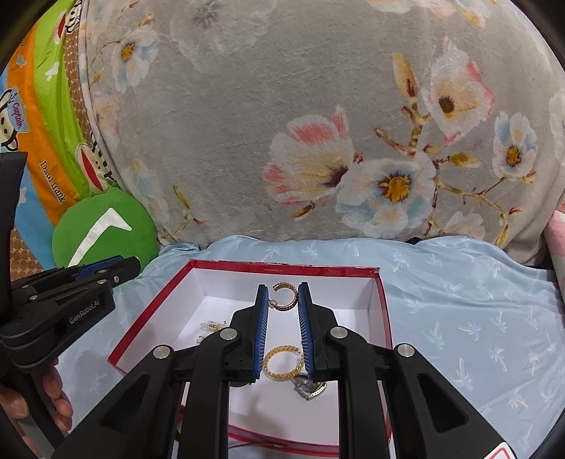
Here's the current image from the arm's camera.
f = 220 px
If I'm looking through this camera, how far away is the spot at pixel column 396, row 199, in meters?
~0.399 meters

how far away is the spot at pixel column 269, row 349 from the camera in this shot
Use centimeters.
~29.4 centimeters

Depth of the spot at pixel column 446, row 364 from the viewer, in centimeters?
~20.6 centimeters

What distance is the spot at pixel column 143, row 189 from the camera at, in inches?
~20.1 inches

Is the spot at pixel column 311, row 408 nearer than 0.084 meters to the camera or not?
no

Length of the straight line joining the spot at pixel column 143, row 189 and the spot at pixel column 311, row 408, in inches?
~24.3 inches

